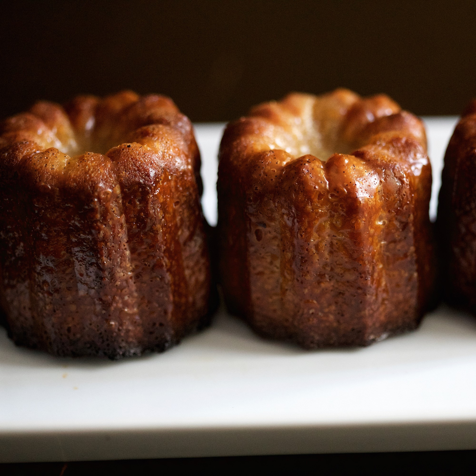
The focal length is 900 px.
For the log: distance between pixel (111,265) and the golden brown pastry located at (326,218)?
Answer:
51 millimeters
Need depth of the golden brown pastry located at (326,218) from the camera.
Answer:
209 millimeters
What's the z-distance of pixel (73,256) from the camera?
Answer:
210 millimeters
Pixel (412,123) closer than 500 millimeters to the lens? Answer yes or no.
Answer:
Yes
